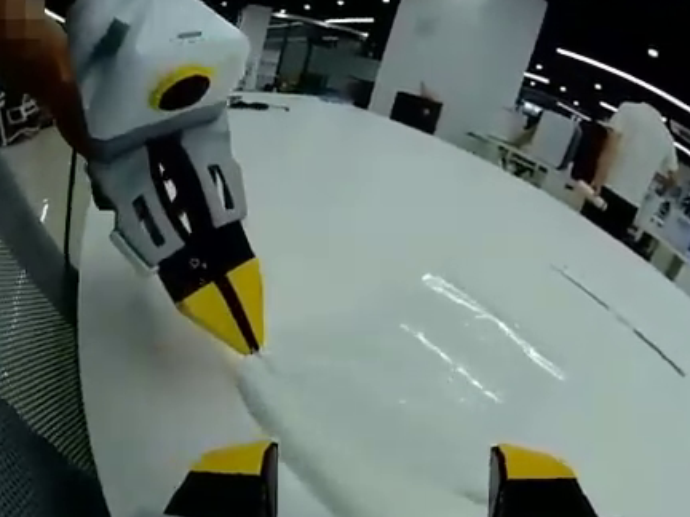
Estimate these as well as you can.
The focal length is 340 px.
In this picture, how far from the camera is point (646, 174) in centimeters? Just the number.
105.4

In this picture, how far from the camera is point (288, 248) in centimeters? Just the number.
31.0

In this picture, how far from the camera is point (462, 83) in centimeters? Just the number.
182.5

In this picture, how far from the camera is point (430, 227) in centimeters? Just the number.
40.6

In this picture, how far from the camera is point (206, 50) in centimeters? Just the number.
10.9

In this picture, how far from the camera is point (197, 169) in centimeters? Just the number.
16.2

